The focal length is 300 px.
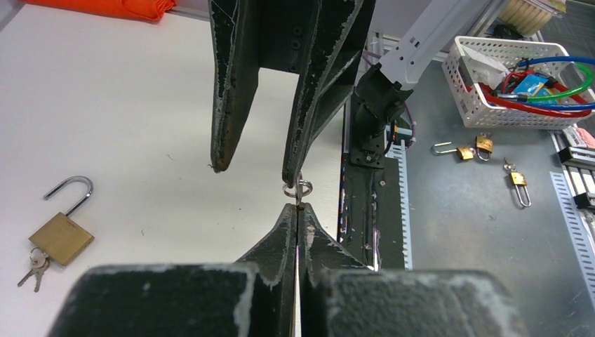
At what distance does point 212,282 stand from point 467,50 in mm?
817

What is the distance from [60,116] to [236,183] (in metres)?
0.33

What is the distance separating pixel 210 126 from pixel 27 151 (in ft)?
0.96

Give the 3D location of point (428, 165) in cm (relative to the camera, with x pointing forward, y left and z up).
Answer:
(61.3, -25.6, 0.9)

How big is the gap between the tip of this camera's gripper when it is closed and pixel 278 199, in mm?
383

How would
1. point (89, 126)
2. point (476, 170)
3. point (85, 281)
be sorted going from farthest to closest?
point (476, 170)
point (89, 126)
point (85, 281)

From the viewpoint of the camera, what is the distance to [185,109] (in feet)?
1.91

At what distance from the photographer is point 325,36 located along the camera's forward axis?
0.386 feet

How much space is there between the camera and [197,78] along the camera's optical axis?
620mm

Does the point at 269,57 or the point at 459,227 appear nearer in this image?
the point at 269,57

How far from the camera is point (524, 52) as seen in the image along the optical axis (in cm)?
73.7

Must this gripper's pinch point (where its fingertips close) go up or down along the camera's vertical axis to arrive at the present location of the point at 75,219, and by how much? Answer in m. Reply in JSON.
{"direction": "down", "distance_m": 0.057}

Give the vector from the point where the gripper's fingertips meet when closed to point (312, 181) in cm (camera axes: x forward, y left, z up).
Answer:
(40.6, -2.1, -0.3)

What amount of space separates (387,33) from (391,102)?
379mm

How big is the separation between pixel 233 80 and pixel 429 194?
0.54 metres

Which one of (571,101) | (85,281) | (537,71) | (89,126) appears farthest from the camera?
(537,71)

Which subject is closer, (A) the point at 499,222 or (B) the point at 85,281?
(B) the point at 85,281

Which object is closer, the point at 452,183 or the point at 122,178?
the point at 122,178

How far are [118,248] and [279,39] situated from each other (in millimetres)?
431

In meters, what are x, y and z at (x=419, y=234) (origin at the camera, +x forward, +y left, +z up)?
(0.539, -0.210, -0.115)

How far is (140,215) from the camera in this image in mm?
477

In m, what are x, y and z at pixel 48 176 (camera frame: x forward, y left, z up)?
(0.481, 0.406, -0.011)

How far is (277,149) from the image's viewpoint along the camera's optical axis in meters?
0.57

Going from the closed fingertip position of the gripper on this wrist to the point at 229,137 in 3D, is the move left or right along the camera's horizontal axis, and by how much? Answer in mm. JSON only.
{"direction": "left", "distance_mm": 30}

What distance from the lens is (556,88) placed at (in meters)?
0.72

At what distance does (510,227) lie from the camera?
577mm

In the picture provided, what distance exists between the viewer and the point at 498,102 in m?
0.63
